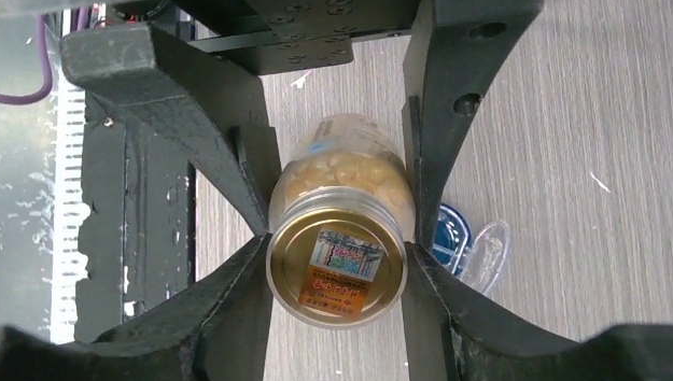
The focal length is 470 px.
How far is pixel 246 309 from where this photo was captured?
0.11 metres

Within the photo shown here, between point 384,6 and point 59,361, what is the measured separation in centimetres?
10.5

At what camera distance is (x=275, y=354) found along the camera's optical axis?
415 mm

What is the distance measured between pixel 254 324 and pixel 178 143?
0.188ft

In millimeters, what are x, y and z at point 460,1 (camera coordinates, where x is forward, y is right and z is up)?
(92, 24, 37)

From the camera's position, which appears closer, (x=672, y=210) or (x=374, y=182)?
(x=374, y=182)

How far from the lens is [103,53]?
0.328ft

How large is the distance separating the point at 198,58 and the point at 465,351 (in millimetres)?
99

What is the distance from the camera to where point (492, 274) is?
16.34 inches

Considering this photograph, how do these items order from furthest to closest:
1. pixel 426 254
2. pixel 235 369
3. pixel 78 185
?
pixel 78 185 → pixel 426 254 → pixel 235 369

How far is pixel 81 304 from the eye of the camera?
426 mm

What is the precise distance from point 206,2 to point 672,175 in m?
0.45

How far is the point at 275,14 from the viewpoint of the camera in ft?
0.38

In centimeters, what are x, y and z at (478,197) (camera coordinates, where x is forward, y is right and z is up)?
(42.5, 13.0, -0.7)

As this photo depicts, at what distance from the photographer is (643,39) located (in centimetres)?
43.7

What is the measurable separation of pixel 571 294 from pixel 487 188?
120mm

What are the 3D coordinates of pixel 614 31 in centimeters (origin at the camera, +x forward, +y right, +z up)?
(43.9, 26.6, 15.2)

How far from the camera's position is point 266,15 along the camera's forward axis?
0.12 metres

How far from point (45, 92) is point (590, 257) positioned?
1.743 ft

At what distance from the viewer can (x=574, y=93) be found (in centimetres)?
43.3

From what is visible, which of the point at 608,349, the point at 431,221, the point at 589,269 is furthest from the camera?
the point at 589,269

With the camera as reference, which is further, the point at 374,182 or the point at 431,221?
the point at 431,221

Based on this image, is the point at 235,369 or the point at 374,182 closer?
the point at 235,369
